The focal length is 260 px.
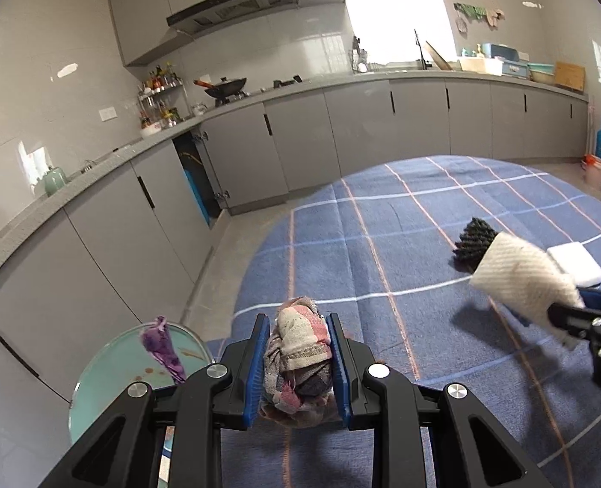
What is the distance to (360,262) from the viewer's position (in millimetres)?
263

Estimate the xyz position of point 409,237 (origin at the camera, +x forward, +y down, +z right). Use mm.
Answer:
(284, -9, 124)

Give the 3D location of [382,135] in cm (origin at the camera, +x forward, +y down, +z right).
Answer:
(157.5, -71.7, 53.9)

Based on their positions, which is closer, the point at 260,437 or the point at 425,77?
the point at 260,437

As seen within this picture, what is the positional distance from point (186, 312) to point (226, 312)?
186 mm

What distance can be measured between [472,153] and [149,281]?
217.1cm

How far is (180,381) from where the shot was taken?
0.830 feet

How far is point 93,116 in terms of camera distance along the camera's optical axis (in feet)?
3.679

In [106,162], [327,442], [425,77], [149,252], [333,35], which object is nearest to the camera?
[327,442]

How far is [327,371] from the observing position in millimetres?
92

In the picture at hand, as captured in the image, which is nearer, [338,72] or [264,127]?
[264,127]

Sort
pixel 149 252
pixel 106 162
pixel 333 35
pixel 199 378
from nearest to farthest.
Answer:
pixel 199 378 → pixel 106 162 → pixel 149 252 → pixel 333 35

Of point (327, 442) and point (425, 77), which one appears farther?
point (425, 77)

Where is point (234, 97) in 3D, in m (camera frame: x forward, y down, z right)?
(1.625, -1.041, -0.459)

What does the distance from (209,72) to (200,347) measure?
2.225 metres

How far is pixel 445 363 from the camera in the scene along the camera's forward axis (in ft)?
0.500

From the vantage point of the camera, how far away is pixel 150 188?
37.13 inches

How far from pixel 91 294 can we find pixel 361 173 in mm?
756

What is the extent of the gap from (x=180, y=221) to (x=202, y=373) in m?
1.225

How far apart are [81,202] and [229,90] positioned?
1.371 m

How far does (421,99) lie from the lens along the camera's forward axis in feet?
4.638

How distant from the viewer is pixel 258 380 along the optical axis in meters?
0.082

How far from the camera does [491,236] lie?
0.665 ft
